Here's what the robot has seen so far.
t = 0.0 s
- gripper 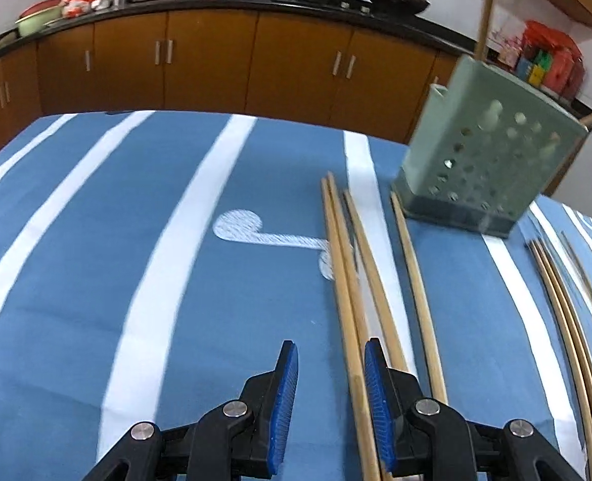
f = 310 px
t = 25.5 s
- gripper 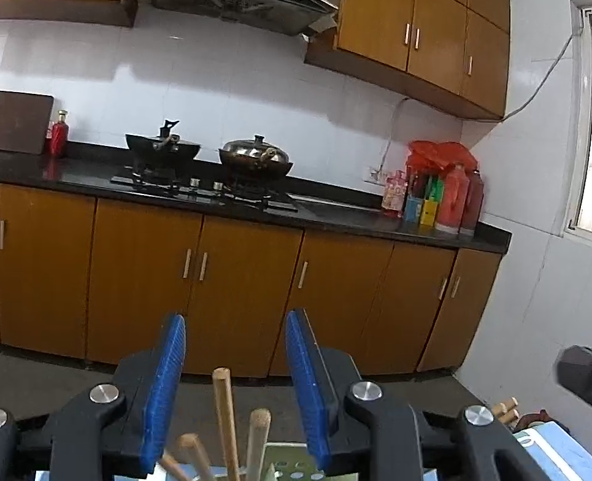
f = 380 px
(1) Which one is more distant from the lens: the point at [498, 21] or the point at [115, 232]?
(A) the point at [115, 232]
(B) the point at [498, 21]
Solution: (B) the point at [498, 21]
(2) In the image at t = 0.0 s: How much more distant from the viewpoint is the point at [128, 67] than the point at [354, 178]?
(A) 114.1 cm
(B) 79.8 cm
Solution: (B) 79.8 cm
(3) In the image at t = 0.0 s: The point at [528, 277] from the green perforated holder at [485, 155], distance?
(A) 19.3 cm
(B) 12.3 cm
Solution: (B) 12.3 cm
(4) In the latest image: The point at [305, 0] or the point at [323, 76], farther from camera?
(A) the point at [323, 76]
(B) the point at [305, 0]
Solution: (A) the point at [323, 76]
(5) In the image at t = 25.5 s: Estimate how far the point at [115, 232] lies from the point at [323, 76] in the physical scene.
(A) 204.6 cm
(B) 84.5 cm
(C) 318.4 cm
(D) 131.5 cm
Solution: (D) 131.5 cm
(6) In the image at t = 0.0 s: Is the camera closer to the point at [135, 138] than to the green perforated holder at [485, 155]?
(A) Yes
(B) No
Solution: (B) No
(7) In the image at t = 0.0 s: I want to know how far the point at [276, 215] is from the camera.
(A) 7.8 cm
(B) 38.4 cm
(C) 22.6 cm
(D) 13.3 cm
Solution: (C) 22.6 cm
